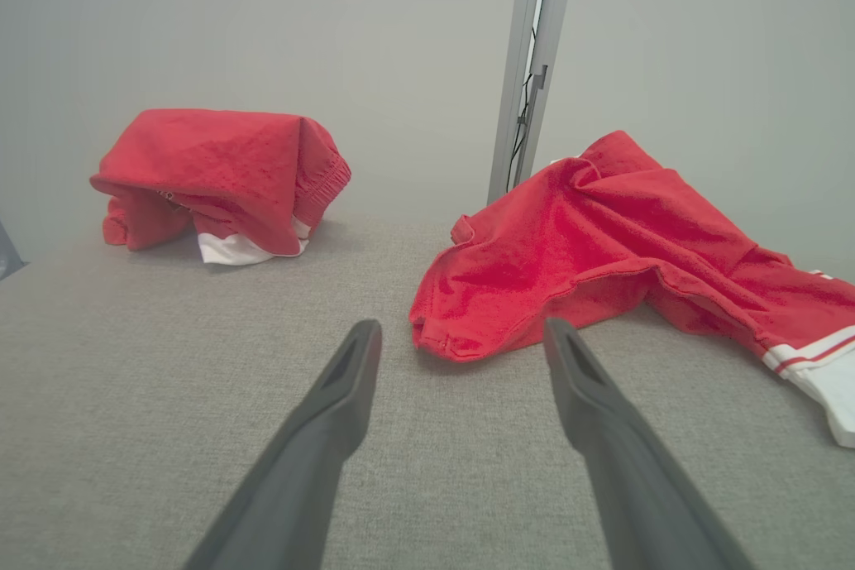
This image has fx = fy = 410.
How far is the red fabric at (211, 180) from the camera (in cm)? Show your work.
Actual size ≈ 16.7 cm
Endpoints: (92, 177), (344, 185)
Size in the image = √((344 - 92)² + (185 - 177)²) = 252 px
Depth = focal length × actual size / size in the image = 410 × 16.7 / 252 = 27.2 cm
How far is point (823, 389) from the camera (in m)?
0.231
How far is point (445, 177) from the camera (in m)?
0.705
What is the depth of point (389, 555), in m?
0.157
